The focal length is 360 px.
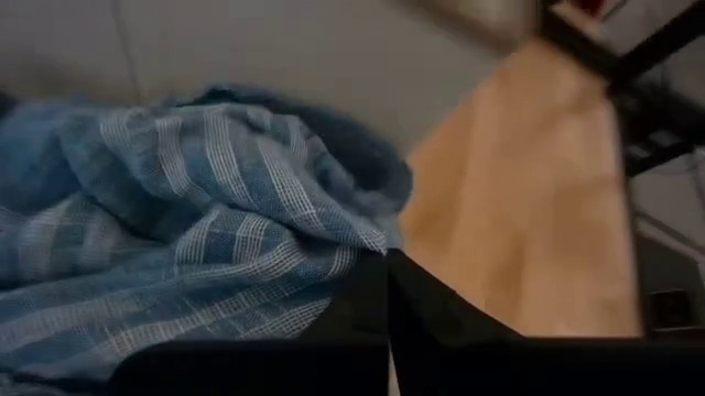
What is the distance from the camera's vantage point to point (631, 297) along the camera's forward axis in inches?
15.61

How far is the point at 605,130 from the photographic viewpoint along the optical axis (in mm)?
531

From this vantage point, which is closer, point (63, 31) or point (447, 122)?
point (63, 31)

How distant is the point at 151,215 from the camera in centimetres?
14.8

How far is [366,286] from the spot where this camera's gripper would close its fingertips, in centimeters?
3.3

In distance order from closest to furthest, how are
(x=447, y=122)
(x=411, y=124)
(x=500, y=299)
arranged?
(x=411, y=124)
(x=500, y=299)
(x=447, y=122)

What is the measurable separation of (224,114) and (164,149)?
0.026 metres

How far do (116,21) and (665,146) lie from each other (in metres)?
0.878

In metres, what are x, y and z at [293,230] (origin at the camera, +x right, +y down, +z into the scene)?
(-0.021, 0.010, 0.120)

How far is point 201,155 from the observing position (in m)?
0.132

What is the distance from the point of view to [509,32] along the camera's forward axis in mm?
116

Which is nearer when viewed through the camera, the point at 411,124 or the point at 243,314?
the point at 243,314

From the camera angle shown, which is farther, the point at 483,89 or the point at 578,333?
the point at 483,89

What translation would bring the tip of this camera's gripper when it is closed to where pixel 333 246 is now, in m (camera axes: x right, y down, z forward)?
(-0.017, -0.004, 0.006)

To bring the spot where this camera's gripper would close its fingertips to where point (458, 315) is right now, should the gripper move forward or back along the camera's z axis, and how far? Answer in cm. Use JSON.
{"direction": "back", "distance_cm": 4.5}

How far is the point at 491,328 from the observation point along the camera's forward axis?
0.061 meters

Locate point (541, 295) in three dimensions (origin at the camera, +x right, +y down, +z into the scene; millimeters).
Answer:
(182, 92, 346)

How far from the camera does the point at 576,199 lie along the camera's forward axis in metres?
0.432

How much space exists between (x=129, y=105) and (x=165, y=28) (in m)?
0.073

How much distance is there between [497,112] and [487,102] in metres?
0.017

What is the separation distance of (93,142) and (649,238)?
1.917 feet

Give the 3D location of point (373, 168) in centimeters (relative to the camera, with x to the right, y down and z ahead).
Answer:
(0.9, -1.5, 16.5)

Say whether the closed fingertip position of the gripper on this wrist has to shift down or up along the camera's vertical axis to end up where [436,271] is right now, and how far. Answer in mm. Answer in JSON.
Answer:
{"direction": "down", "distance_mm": 42}

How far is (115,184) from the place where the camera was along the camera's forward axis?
145mm

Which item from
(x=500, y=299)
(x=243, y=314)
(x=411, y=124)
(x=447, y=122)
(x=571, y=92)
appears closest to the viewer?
(x=243, y=314)

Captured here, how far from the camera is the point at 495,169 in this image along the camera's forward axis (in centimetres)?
39.5
